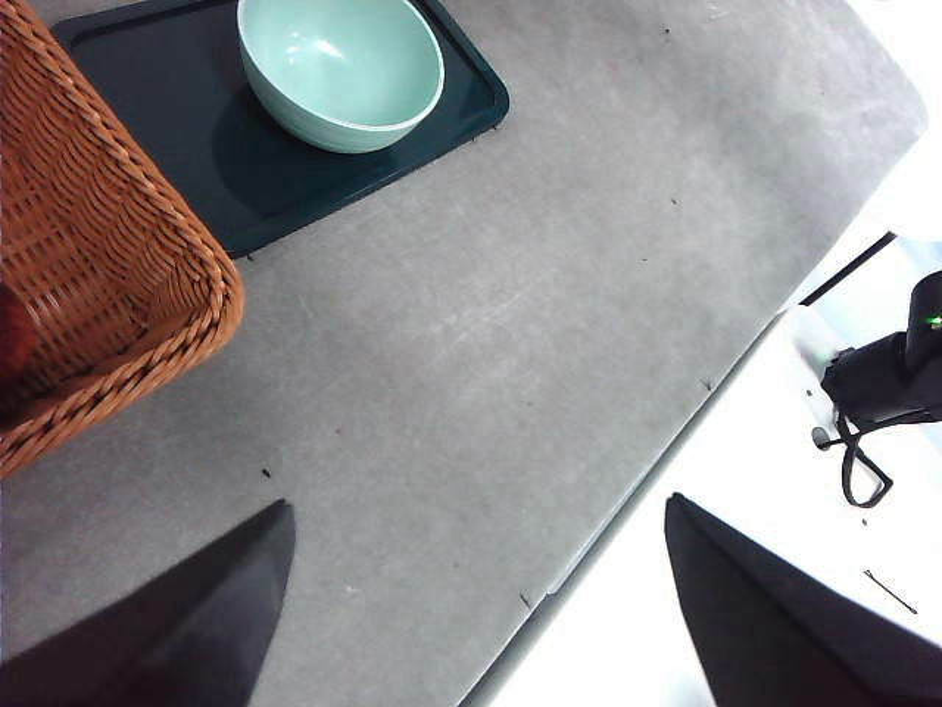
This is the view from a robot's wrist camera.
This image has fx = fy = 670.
The wicker basket at (125, 283) is on the left or the right of the end effector?
A. right
B. left
B. left
How far away along the pointing direction is the wicker basket at (125, 283) from the gripper fingertips?
A. 84.2 cm
B. 21.6 cm
C. 42.7 cm
B. 21.6 cm
